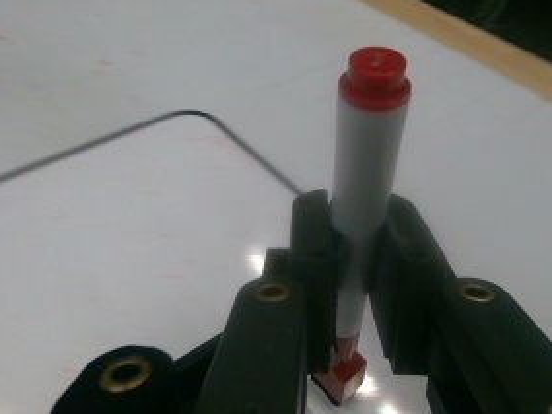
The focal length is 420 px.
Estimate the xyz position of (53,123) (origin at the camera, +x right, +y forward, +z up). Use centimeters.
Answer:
(-12.3, 24.6, 4.6)

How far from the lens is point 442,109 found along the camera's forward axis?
27.2cm

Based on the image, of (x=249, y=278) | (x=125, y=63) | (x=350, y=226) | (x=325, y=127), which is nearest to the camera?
(x=350, y=226)

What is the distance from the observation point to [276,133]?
248 millimetres

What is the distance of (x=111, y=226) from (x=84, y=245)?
0.01 m

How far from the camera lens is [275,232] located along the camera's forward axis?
0.637 feet

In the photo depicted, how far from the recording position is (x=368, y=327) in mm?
162

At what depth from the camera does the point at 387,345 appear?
0.267ft

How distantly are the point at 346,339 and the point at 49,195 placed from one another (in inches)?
6.29

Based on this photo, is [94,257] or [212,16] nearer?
[94,257]

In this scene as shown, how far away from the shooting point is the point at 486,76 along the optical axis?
30.5 centimetres

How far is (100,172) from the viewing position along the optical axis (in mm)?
217

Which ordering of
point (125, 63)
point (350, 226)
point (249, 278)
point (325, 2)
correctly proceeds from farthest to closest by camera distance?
point (325, 2), point (125, 63), point (249, 278), point (350, 226)

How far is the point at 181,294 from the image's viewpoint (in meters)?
0.17

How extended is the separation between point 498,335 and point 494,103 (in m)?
0.27

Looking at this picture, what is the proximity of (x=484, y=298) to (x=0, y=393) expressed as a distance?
153 mm

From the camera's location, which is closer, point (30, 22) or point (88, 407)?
point (88, 407)

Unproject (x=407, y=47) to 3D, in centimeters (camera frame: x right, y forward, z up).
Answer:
(10.4, 32.8, 12.6)

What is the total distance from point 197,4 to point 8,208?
23.8 cm

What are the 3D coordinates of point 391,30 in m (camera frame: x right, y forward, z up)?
(0.097, 0.348, 0.148)

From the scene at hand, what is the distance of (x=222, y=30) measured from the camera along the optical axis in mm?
331

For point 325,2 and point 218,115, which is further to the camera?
point 325,2

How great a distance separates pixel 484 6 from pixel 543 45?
0.30m
